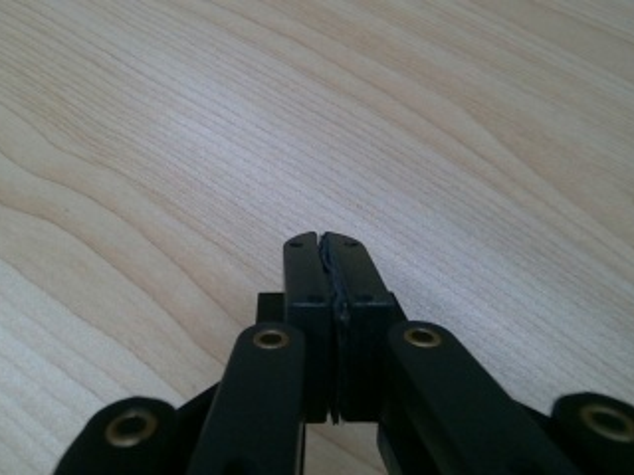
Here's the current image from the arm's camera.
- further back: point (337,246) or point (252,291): Point (252,291).
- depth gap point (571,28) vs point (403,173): 2.9 centimetres.
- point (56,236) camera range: 13.7 centimetres.
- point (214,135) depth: 15.5 centimetres.
